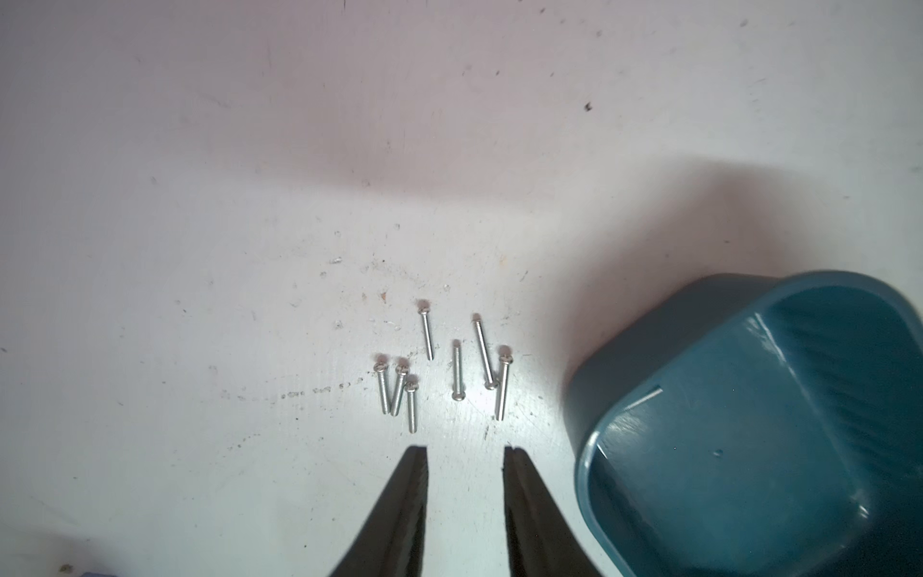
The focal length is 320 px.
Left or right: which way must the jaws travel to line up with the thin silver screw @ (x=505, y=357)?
It's right for the thin silver screw @ (x=505, y=357).
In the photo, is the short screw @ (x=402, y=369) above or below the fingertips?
The short screw @ (x=402, y=369) appears above the fingertips in the photo.
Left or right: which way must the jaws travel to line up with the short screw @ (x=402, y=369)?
It's left for the short screw @ (x=402, y=369).
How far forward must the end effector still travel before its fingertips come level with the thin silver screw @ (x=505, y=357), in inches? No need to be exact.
About 4 inches, forward only.
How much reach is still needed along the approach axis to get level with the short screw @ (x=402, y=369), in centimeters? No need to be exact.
About 10 centimeters.
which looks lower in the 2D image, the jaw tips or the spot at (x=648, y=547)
In the 2D image, the spot at (x=648, y=547) appears lower than the jaw tips.
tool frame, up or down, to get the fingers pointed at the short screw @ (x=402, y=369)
It's down.
